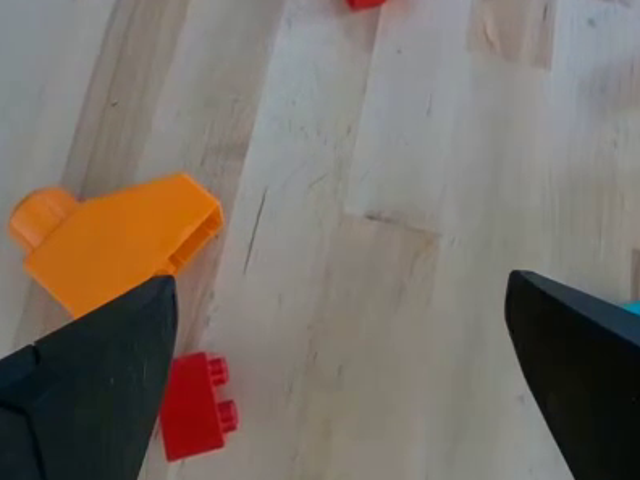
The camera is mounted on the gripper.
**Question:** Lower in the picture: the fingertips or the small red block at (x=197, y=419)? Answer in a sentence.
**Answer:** In the picture, the small red block at (x=197, y=419) appears lower than the fingertips.

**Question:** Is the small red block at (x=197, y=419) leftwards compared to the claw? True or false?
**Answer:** True.

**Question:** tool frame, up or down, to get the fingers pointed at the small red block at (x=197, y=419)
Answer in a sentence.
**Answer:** For pointing at the small red block at (x=197, y=419), the required vertical shift in the gripper's frame is down.

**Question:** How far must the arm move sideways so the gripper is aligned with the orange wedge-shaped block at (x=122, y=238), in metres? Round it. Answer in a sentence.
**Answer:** To line the gripper up with the orange wedge-shaped block at (x=122, y=238), it needs to move 0.08 metres to the left.

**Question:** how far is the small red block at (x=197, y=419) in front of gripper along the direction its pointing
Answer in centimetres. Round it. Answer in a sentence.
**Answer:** The forward distance from the fingertips along the gripper's axis to the small red block at (x=197, y=419) is 4 centimetres.

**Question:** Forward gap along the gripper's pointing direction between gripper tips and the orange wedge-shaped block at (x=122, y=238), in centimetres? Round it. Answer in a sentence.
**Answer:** The gripper's remaining advance to be level with the orange wedge-shaped block at (x=122, y=238) is 8 centimetres.

